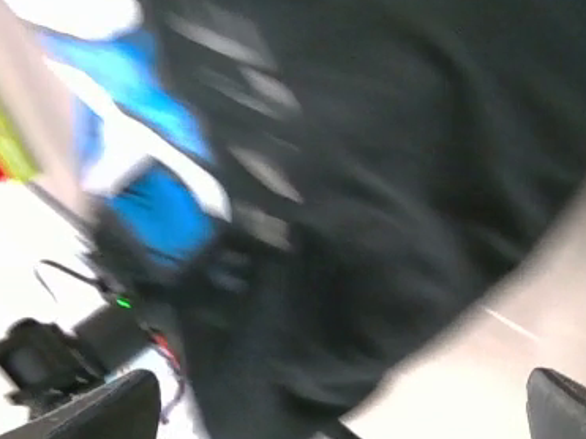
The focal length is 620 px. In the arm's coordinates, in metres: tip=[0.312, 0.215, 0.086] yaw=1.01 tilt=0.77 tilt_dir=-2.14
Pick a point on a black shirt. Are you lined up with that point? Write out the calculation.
Black shirt: pixel (373, 150)
Spot straight below the gripper: (458, 280)
Error right in the picture ≈ -0.036 m
Error up in the picture ≈ 0.022 m
Picture right, in the arm's axes = (cos(yaw), sin(yaw)) = (cos(1.01), sin(1.01)) = (0.532, 0.847)
Picture up, in the arm's axes = (-sin(yaw), cos(yaw)) = (-0.847, 0.532)
Move = error right × picture right + error up × picture up = -0.036 × (0.532, 0.847) + 0.022 × (-0.847, 0.532) = (-0.038, -0.019) m
Target = tip + move = (0.312, 0.215) + (-0.038, -0.019) = (0.274, 0.196) m
Distance to move = √((-0.038)² + (-0.019)²) = 0.042 m
Lined up (within 0.02 m)? 0.042 ≥ 0.02, so no
